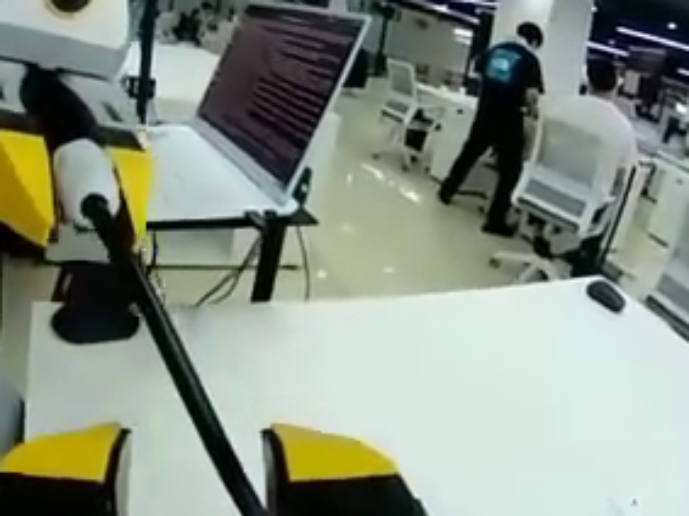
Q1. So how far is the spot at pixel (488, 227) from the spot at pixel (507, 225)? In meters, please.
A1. 0.148

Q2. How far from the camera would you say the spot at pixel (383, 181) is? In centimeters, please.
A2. 410.4

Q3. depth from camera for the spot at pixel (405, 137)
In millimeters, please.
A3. 4477

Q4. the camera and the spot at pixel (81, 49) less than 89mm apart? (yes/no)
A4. No.

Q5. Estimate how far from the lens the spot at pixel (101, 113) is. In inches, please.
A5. 7.9

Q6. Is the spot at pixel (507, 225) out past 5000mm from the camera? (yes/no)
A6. No.

